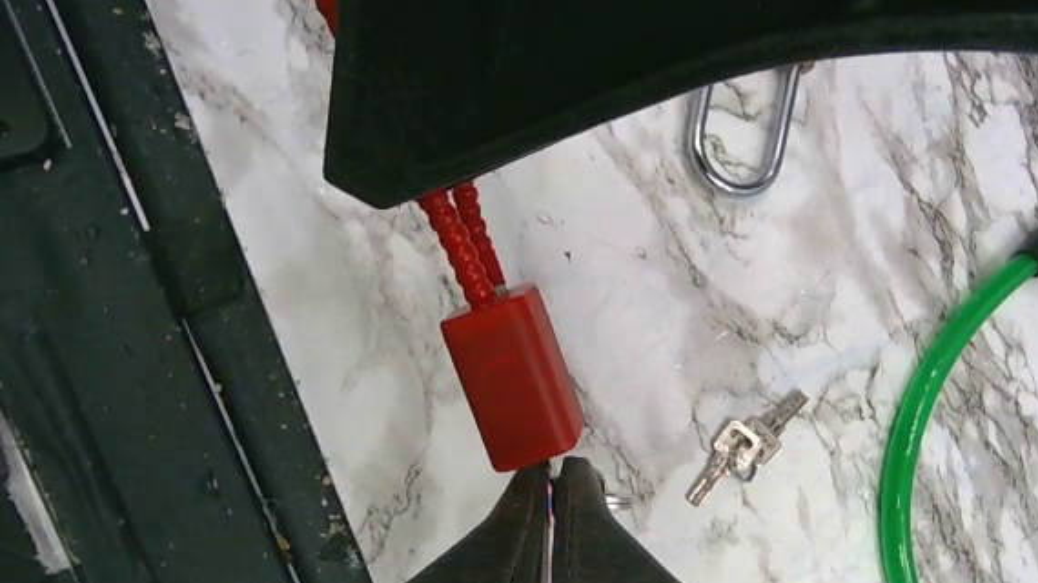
(1) How wide should I open the fingers to get around the small red plastic lock block @ (503, 345)?
Solution: 0.8 in
(2) Before I go further, how long is the small red plastic lock block @ (503, 345)?
Solution: 1.2 in
(3) For my depth test, please say which of the tiny silvery metal key @ (747, 445) and the small red plastic lock block @ (503, 345) is the farther object.
Solution: the tiny silvery metal key
